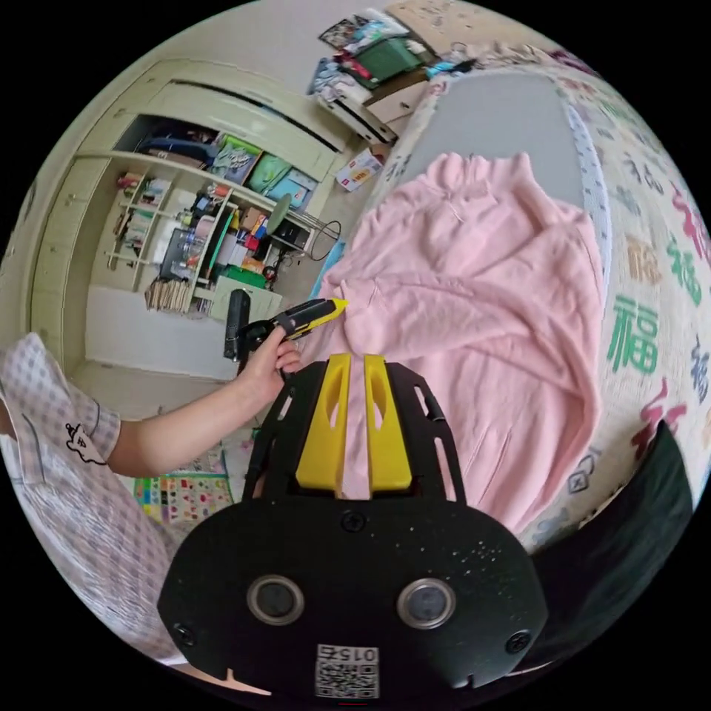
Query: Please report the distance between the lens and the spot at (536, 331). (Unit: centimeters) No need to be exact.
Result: roughly 21 centimeters
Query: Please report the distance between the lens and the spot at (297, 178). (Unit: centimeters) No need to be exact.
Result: roughly 168 centimeters
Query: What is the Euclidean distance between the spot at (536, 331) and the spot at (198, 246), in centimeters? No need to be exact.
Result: roughly 238 centimeters
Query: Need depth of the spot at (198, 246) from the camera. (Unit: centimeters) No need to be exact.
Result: roughly 147 centimeters
